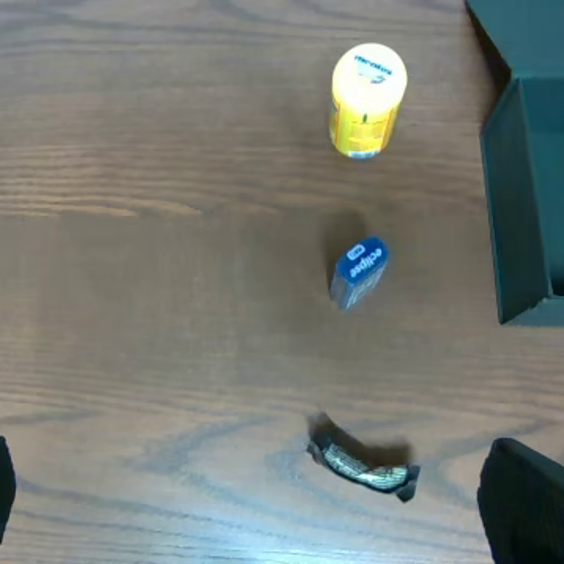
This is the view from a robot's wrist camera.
Operator: Seen from the wrist camera, should the robot steer its gripper left or right to approach the small blue Eclipse gum pack at pixel (x=361, y=265)? Answer in JSON.
Robot: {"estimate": "right"}
Operator: If the wrist turned the camera toward the dark snack at pixel (x=375, y=467), would it be turning right or left? Answer in JSON.
Robot: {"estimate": "right"}
